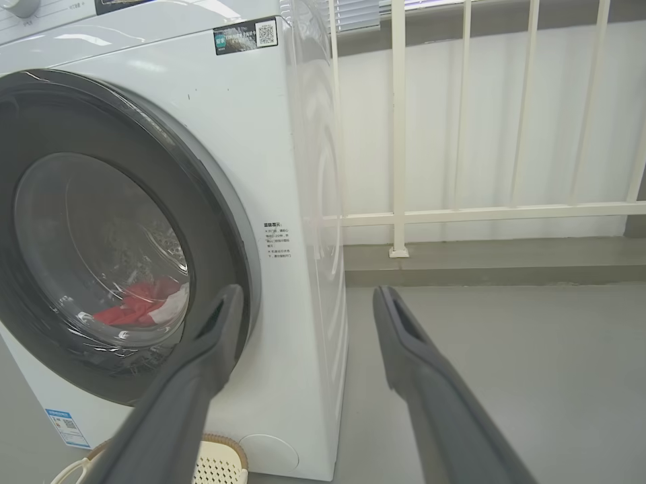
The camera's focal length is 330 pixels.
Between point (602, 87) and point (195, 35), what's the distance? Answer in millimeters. 1262 mm
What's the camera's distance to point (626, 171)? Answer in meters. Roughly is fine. 1.13 m
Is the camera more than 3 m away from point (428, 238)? no
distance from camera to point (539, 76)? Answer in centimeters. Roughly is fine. 104 cm
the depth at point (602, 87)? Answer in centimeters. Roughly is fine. 105 cm
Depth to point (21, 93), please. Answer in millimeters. 323 mm
